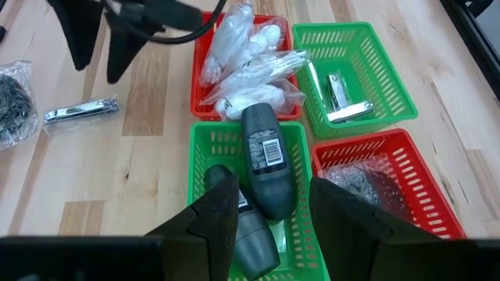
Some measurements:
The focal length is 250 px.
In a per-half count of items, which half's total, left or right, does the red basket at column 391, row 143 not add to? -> left
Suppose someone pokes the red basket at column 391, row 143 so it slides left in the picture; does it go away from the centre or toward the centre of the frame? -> toward the centre
